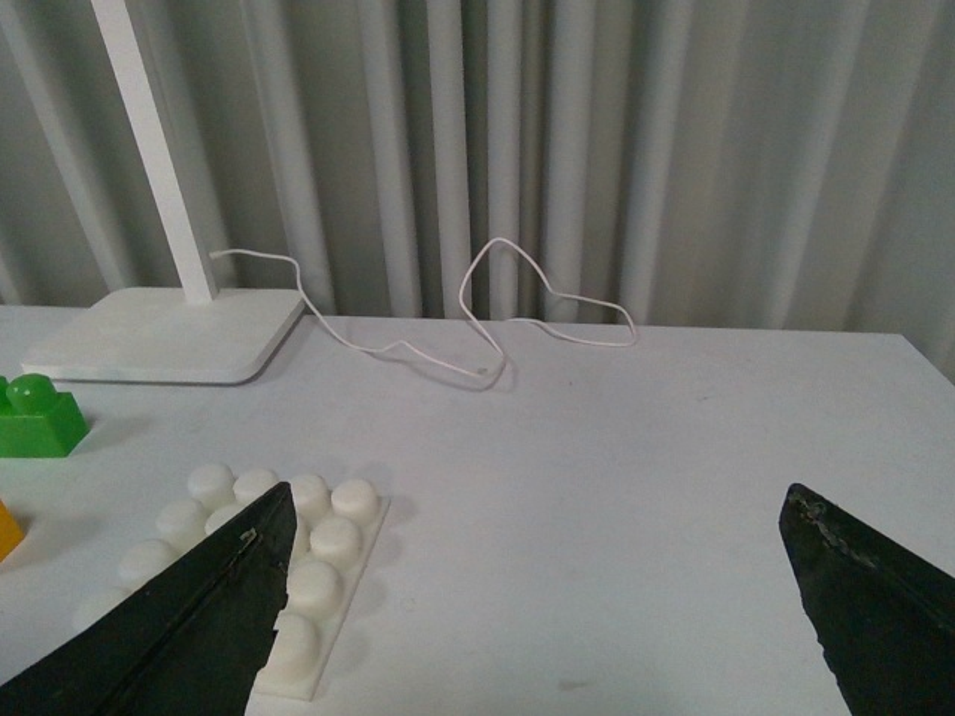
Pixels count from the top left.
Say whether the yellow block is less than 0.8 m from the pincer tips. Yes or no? yes
